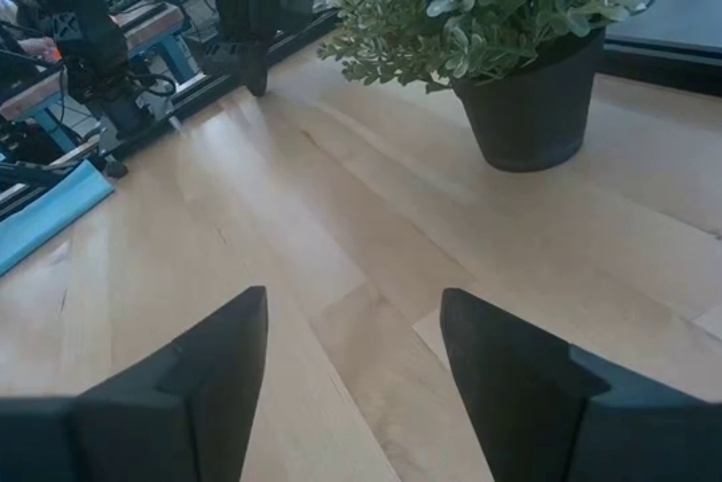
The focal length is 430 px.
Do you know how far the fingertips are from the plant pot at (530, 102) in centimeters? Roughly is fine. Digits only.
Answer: 19
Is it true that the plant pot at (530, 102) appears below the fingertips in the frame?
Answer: no
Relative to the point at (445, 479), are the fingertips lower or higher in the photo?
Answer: higher
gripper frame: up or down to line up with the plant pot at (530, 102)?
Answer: up
